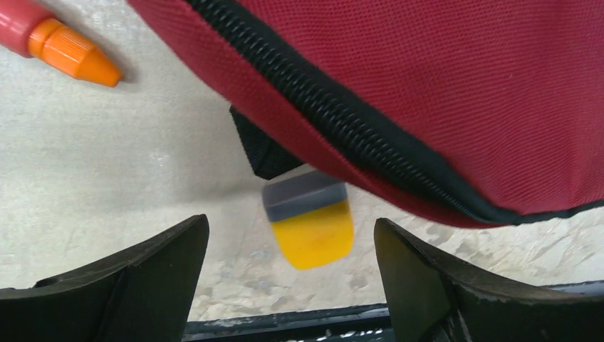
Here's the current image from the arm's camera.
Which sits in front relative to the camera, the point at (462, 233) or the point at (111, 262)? the point at (111, 262)
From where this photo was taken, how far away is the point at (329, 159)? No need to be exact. 3 in
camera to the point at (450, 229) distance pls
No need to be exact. 8 in
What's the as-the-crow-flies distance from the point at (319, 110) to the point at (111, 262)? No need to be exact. 3 in
